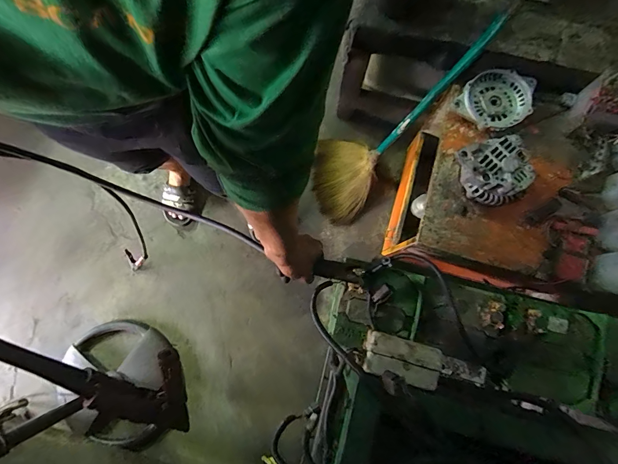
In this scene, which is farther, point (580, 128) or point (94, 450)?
point (94, 450)

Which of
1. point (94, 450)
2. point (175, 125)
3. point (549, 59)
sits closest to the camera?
point (175, 125)

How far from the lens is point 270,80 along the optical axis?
0.773 feet

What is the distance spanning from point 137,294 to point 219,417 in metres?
0.517

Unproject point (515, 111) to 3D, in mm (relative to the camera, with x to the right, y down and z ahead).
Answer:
(466, -273, 807)

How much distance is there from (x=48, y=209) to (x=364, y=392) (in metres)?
1.422

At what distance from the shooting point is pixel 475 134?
0.815 meters

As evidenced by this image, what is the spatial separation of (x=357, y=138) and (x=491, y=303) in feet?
2.748

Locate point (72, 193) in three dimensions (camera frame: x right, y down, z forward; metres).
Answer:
(-0.911, -0.149, 1.332)

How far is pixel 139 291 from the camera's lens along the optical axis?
1.253m

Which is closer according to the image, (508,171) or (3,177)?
(508,171)

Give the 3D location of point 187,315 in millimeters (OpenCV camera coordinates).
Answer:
(-430, 296, 1232)

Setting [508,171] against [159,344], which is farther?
[159,344]

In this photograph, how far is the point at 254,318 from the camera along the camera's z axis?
4.083ft

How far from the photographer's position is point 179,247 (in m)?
1.285

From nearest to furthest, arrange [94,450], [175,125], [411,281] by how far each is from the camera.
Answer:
[175,125] → [411,281] → [94,450]

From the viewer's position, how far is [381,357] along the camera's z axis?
1.590 ft

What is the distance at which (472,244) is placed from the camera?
2.611 feet

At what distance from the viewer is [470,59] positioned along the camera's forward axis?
78.9 cm

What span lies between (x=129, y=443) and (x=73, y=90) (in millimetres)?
1237

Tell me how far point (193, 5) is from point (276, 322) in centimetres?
114.8

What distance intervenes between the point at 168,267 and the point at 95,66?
1125 millimetres

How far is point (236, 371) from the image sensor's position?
3.921 ft
